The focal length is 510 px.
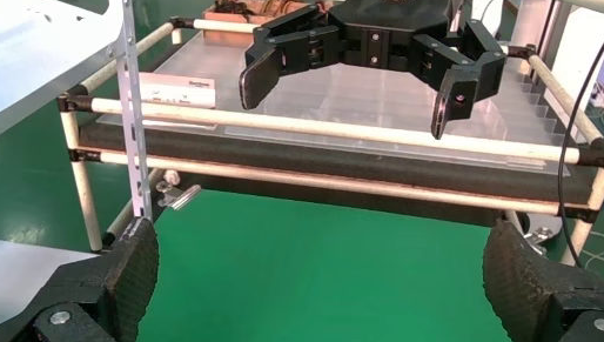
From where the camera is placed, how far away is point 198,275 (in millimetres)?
655

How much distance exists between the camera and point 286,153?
1002mm

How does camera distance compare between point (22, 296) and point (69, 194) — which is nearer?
point (22, 296)

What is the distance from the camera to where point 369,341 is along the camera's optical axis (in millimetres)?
582

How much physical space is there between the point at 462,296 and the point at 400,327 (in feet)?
0.347

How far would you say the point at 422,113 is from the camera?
1.149m

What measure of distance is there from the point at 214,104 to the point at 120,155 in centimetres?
21.8

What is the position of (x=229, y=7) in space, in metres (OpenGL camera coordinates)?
(-0.214, 0.482, -1.548)

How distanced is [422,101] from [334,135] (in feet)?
1.107

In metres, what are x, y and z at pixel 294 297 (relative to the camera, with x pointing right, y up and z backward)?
(-0.010, -0.160, -0.634)

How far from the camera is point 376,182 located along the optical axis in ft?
3.220

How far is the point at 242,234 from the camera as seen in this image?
730mm

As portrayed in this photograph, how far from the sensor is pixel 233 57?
4.343ft

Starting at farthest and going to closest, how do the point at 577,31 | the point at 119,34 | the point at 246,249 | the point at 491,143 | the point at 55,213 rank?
1. the point at 55,213
2. the point at 577,31
3. the point at 491,143
4. the point at 246,249
5. the point at 119,34

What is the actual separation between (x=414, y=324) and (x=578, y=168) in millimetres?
523

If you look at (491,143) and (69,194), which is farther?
(69,194)

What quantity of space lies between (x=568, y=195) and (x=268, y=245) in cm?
59.4

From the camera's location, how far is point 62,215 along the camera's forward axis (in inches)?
81.85

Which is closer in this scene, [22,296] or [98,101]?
[22,296]

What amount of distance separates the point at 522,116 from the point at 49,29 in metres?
0.969

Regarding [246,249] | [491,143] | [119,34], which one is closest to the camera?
[119,34]

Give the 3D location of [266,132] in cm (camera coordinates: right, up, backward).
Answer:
(-7.3, 7.7, -105.0)

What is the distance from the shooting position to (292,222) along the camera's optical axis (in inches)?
29.99
